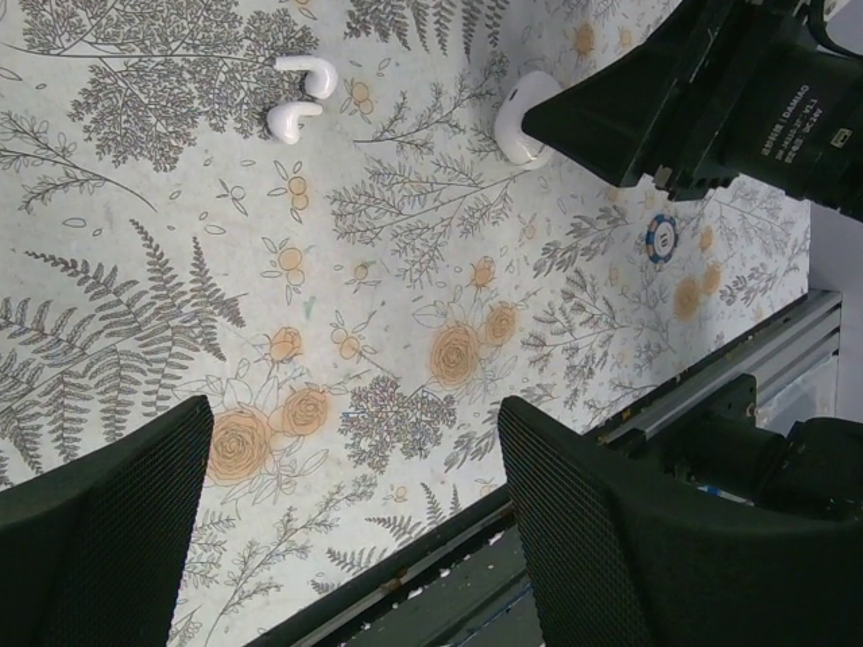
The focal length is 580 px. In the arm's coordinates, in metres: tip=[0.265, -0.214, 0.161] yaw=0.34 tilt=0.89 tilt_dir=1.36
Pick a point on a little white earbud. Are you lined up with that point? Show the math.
Little white earbud: at (322, 77)
Going straight down, the gripper lands at: (191, 328)
Error right in the picture ≈ 0.062 m
Error up in the picture ≈ 0.119 m
Picture right, in the arm's axes = (cos(yaw), sin(yaw)) = (cos(0.34), sin(0.34)) = (0.943, 0.333)
Picture up, in the arm's axes = (-sin(yaw), cos(yaw)) = (-0.333, 0.943)
Move = error right * picture right + error up * picture up = 0.062 * (0.943, 0.333) + 0.119 * (-0.333, 0.943) = (0.019, 0.133) m
Target = tip + move = (0.265, -0.214) + (0.019, 0.133) = (0.284, -0.081) m
Distance to move = sqrt(0.019^2 + 0.133^2) = 0.134 m
Lined up (within 0.02 m)? 0.134 >= 0.02, so no
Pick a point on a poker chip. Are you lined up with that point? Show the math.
Poker chip: at (664, 225)
Going straight down, the gripper lands at: (191, 328)
Error right in the picture ≈ 0.375 m
Error up in the picture ≈ 0.055 m
Picture right, in the arm's axes = (cos(yaw), sin(yaw)) = (cos(0.34), sin(0.34)) = (0.943, 0.333)
Picture up, in the arm's axes = (-sin(yaw), cos(yaw)) = (-0.333, 0.943)
Move = error right * picture right + error up * picture up = 0.375 * (0.943, 0.333) + 0.055 * (-0.333, 0.943) = (0.335, 0.177) m
Target = tip + move = (0.265, -0.214) + (0.335, 0.177) = (0.600, -0.037) m
Distance to move = sqrt(0.335^2 + 0.177^2) = 0.379 m
Lined up (within 0.02 m)? 0.379 >= 0.02, so no
